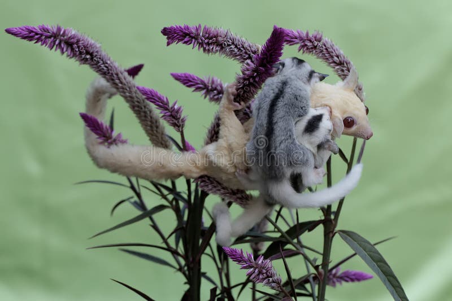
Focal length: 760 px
3 centimeters: is the feathery flower plume near column 100, row 66 wider than that? Write 1 for yes and 0 for no. 0
What's the real length of the feathery flower plume near column 100, row 66, longest dimension? 11.5 centimeters.
Not the length, the width: how wide is the cream colored sugar glider near column 218, row 151? 5.8 centimeters.
Please work out how wide the green stem near column 326, row 239 is. 0.5 centimeters.
